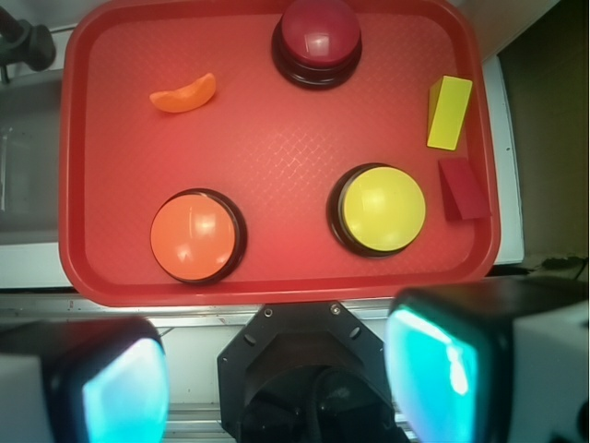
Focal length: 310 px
Q1. Find the dark red block and give the pixel. Write 'missing' for anything that's not in the picture.
A1. (463,190)

Q2. distance from camera to the point at (472,257)?
A2. 28.6 cm

Q3. What is the true 3D distance from the red-domed button seen at (318,39) to the point at (525,96)? Write 'missing' for anything that's not in the picture.
A3. 21.8 cm

Q4. Depth to the yellow wedge seen at (449,113), please. Write 'missing' for anything that's not in the picture.
A4. 28.4 cm

Q5. Where along the depth axis is the point at (77,127), counting from the camera?
A5. 27.8 cm

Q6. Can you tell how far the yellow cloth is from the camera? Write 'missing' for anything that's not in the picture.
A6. missing

